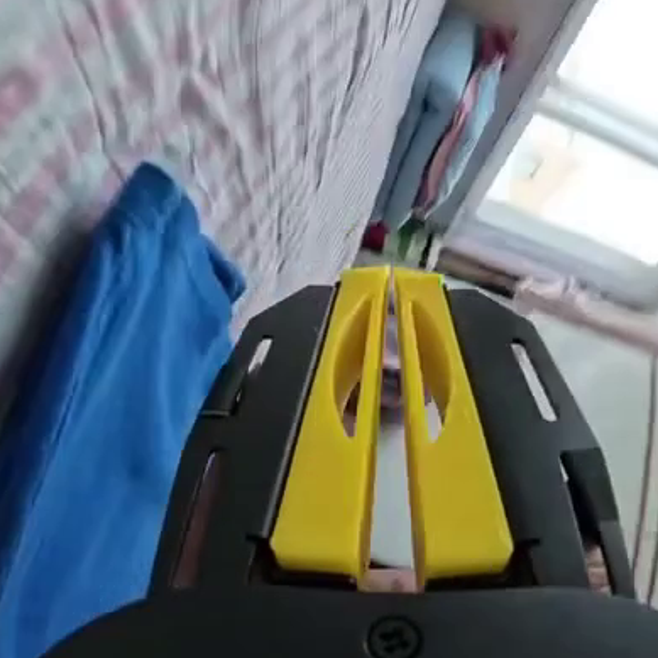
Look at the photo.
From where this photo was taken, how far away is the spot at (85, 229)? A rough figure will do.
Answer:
19 centimetres
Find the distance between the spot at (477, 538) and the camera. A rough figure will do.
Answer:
7 centimetres
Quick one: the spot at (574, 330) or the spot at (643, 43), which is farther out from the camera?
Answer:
The spot at (574, 330)
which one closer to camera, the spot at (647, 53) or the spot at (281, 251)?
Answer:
The spot at (281, 251)
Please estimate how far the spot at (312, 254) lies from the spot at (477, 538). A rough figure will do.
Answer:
74 centimetres
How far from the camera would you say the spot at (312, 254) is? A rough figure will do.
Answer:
79 centimetres
